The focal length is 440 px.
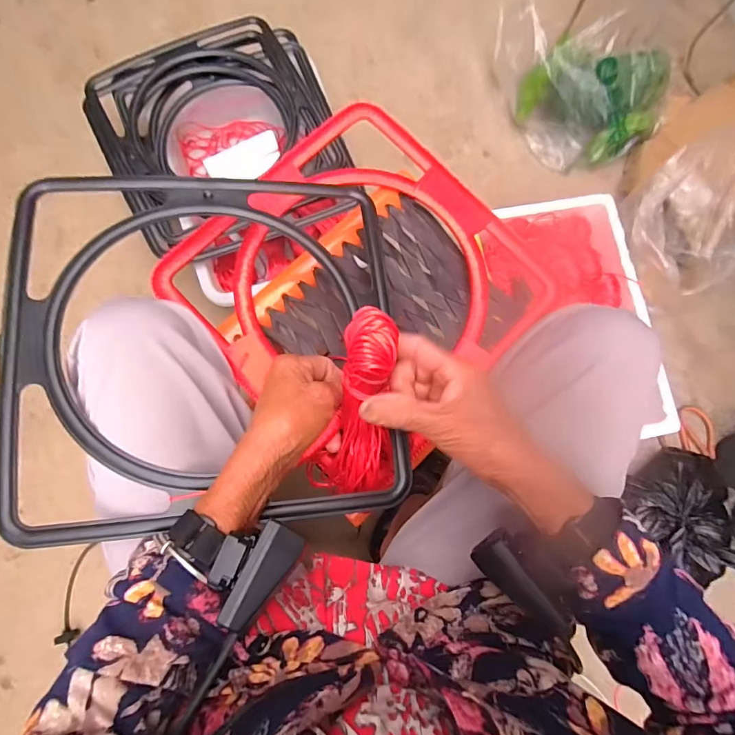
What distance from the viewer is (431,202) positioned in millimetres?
523

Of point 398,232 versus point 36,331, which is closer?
point 36,331

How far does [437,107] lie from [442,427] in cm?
85.6

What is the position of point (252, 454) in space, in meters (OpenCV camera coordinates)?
(-0.080, 0.062, 0.301)

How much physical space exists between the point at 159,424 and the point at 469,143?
0.837 metres

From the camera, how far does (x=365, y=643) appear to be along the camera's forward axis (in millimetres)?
300

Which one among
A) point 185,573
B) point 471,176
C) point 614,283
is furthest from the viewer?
point 471,176

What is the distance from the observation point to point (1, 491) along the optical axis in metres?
0.318

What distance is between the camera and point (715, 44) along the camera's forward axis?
106.1cm

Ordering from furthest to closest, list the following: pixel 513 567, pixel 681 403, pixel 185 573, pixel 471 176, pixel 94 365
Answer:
pixel 471 176 → pixel 681 403 → pixel 94 365 → pixel 513 567 → pixel 185 573

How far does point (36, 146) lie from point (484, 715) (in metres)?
1.107

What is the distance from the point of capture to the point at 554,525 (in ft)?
0.967

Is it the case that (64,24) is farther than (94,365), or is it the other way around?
(64,24)

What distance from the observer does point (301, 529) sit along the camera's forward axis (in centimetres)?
83.4

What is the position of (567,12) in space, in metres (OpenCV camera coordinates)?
(0.408, -0.719, 0.995)

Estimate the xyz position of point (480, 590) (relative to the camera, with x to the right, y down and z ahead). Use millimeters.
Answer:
(93, 187, 350)

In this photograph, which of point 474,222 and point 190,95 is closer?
point 474,222

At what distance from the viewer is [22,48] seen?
0.883m

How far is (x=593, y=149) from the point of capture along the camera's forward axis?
917mm

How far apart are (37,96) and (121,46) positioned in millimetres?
188

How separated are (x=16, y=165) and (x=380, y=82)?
70.5 centimetres

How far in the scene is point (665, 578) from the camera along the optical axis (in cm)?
27.9

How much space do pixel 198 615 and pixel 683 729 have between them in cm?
31.7
